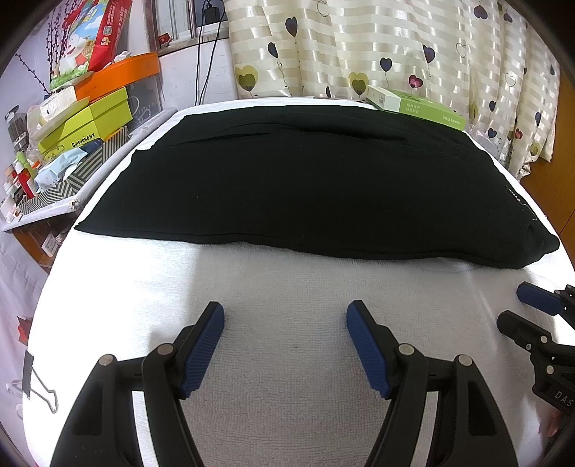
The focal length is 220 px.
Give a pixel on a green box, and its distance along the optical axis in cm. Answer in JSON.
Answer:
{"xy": [418, 107], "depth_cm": 34.5}

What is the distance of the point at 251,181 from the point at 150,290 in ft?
0.398

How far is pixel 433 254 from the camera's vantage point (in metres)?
0.130

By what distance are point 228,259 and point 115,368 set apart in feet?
0.321

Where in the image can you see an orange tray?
(119,75)

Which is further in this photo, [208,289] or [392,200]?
[392,200]

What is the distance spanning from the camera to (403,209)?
6.22 inches

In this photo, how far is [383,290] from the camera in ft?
0.409

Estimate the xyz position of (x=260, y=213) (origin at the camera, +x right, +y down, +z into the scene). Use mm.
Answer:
(-17, -24, 160)

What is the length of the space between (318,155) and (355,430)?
23.0cm

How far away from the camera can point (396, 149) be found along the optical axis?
0.225m

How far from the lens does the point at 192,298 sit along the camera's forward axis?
0.124 meters

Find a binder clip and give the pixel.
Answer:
[27,375]

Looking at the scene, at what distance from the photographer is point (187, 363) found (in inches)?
2.57

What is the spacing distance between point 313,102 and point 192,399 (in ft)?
1.677

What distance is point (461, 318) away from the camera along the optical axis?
0.106 metres

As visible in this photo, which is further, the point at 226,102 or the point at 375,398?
the point at 226,102

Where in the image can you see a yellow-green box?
[86,124]

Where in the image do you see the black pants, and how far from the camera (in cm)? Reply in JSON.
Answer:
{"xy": [306, 187], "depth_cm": 17.8}

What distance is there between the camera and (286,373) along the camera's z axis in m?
0.097

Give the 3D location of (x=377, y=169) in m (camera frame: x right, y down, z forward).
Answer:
(0.093, -0.077, 0.195)

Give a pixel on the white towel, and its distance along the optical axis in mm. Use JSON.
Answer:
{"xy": [287, 280], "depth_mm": 131}

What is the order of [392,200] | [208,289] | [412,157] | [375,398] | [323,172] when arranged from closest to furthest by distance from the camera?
[375,398] < [208,289] < [392,200] < [323,172] < [412,157]
